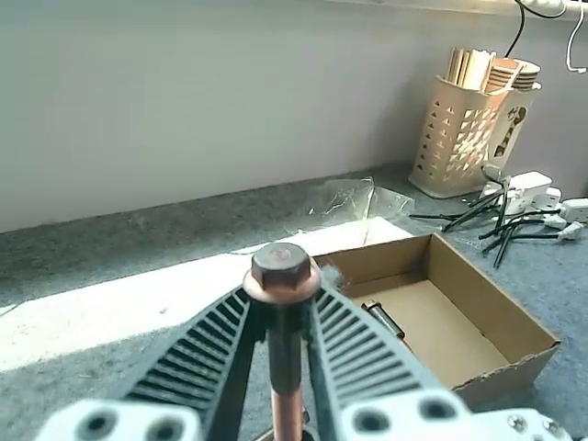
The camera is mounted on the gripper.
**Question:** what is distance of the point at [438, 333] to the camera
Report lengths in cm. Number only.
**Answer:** 37.4

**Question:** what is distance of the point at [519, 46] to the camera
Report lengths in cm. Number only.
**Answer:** 65.6

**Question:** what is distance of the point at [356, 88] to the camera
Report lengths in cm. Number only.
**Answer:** 57.1

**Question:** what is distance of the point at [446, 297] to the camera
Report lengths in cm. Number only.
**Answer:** 41.6

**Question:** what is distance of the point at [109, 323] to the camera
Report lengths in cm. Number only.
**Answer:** 35.0

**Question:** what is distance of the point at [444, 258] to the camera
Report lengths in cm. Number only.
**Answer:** 41.3

